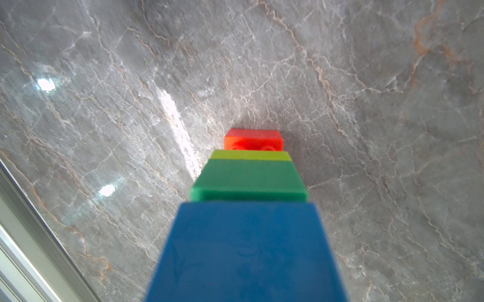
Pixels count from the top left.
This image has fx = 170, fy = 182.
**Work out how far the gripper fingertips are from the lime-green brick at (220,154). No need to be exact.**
About 5 centimetres.

